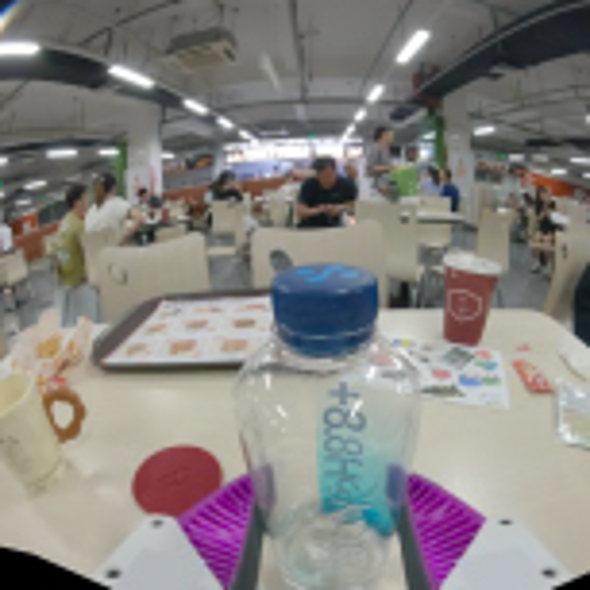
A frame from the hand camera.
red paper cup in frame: Y.
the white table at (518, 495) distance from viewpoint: 20.2 cm.
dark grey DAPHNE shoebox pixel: Not found.
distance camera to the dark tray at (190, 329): 55.7 cm.
